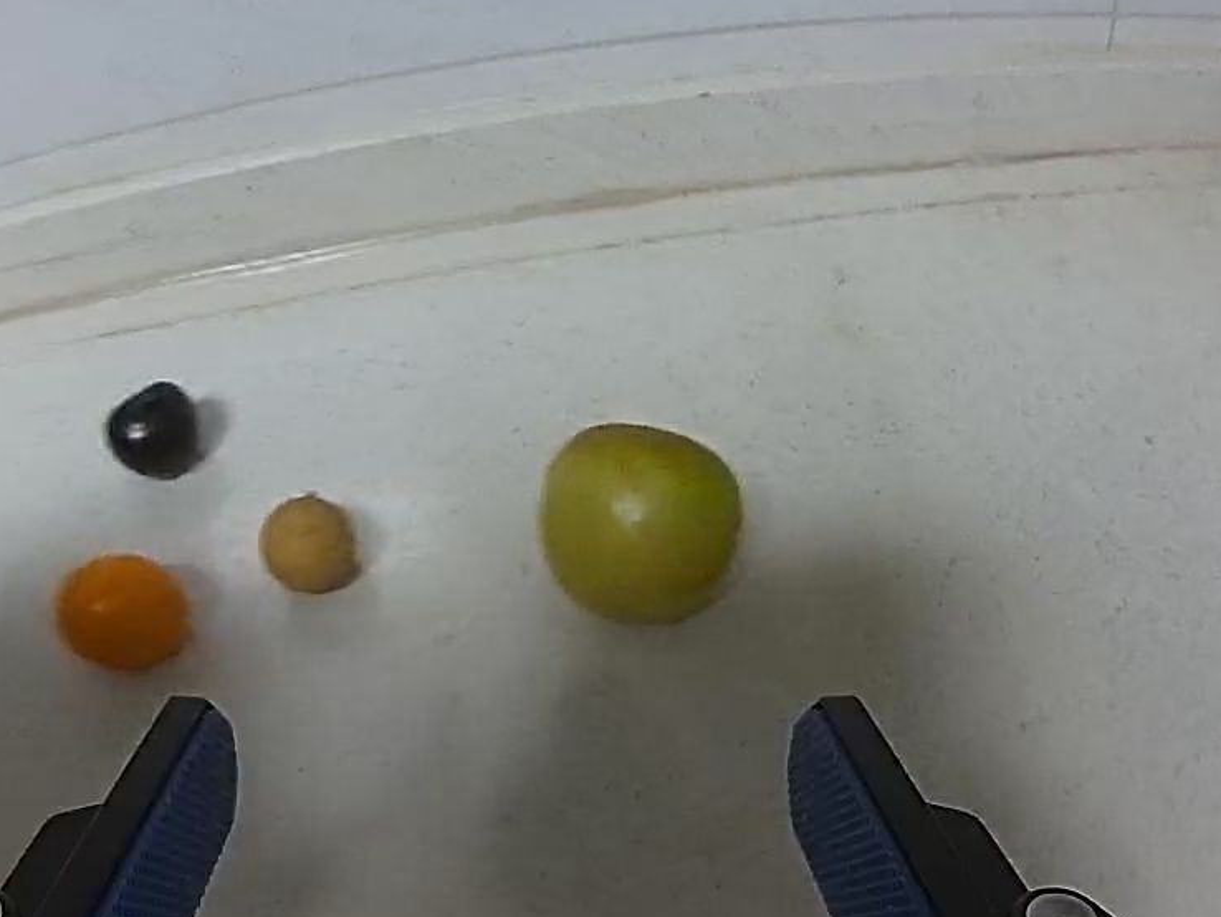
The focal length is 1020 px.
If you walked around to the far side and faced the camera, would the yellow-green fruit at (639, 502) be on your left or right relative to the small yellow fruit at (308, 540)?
left
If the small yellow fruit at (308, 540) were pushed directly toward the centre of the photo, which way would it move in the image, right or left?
right
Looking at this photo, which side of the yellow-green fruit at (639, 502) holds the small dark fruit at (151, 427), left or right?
left
